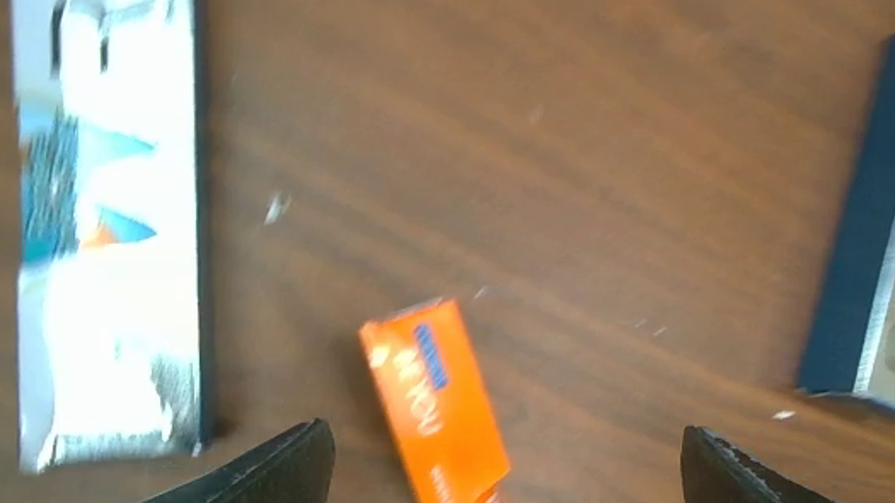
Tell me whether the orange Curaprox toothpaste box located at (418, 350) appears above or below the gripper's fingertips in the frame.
above
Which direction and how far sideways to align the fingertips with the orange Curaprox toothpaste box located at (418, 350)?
0.032 m left
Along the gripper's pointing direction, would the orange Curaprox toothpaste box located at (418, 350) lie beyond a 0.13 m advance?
no
